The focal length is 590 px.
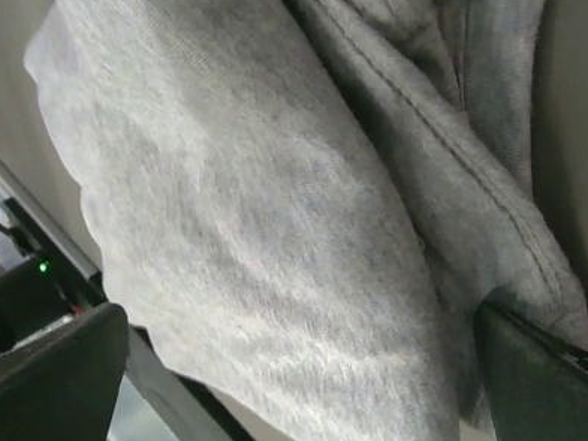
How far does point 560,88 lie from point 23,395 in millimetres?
109

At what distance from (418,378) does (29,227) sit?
0.505 m

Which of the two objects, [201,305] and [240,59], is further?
[201,305]

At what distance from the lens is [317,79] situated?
0.121 meters

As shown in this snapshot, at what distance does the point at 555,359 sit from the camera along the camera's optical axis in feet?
0.339

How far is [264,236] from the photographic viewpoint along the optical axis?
14.9 cm

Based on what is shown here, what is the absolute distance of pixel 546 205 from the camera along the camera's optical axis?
0.122 m

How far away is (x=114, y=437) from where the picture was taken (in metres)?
0.877

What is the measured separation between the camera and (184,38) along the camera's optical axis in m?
0.119

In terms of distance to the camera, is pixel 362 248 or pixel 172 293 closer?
pixel 362 248

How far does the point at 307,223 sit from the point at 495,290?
0.046 meters

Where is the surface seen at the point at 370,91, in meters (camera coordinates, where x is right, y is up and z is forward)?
(0.016, 0.027, 0.123)

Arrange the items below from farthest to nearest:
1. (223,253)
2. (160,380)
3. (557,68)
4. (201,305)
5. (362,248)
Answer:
1. (160,380)
2. (201,305)
3. (223,253)
4. (362,248)
5. (557,68)

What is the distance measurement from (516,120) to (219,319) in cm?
11.3

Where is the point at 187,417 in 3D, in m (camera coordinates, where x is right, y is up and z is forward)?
(-0.085, -0.160, 0.471)

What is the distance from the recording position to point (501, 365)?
128mm

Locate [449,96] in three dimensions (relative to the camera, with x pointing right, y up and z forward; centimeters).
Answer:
(3.2, 2.6, 12.0)

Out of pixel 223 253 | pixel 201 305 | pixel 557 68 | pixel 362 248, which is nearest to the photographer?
pixel 557 68

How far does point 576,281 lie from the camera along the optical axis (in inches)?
4.73

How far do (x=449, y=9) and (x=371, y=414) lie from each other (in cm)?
9.8

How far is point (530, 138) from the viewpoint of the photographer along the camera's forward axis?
0.118m

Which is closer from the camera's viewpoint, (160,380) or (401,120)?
(401,120)

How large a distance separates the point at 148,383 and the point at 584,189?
46.2cm
